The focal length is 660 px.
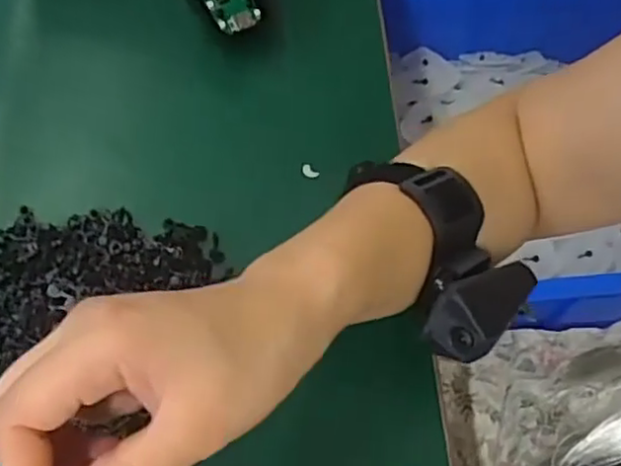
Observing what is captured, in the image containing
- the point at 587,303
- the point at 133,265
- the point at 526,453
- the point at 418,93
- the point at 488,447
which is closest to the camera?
the point at 133,265

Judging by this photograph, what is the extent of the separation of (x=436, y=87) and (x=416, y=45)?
5.8 cm

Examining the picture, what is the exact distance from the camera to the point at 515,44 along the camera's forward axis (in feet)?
2.614

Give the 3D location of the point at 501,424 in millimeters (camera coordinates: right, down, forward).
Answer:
(123, 124, 424)

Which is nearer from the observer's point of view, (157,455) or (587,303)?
(157,455)

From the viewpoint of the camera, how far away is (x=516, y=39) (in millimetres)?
791

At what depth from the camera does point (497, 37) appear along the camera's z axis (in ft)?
2.578

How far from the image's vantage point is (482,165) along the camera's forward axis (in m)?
0.338

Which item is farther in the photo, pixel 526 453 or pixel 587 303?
pixel 587 303

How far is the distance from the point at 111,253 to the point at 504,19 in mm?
590

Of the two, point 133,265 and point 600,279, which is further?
point 600,279

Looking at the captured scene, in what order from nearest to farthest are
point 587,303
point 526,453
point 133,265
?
point 133,265, point 526,453, point 587,303

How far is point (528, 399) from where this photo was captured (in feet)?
1.335

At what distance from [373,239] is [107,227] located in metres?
0.153

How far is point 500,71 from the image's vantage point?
790 mm

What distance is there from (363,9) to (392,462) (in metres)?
0.306

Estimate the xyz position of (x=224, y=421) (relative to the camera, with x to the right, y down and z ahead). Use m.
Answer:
(-0.029, 0.063, 0.215)

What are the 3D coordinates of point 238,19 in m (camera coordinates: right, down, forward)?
(-0.046, -0.134, 0.424)

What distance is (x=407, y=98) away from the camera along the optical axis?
29.49 inches

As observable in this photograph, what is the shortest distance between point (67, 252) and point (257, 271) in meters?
0.134

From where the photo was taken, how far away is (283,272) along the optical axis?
0.253 meters

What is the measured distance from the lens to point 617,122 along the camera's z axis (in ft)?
1.005

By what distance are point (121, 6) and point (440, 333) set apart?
30.9 centimetres
